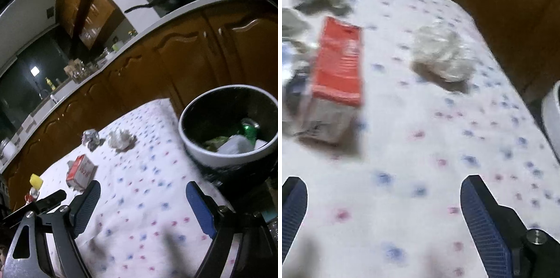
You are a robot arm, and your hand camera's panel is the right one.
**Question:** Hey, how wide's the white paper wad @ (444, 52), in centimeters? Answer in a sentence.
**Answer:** The white paper wad @ (444, 52) is roughly 4.5 cm across.

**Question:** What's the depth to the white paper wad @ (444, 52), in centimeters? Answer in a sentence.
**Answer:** From where the picture was taken, the white paper wad @ (444, 52) is about 26.8 cm away.

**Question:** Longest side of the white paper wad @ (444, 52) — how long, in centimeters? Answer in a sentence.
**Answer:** The longest side of the white paper wad @ (444, 52) is approximately 7.0 cm.

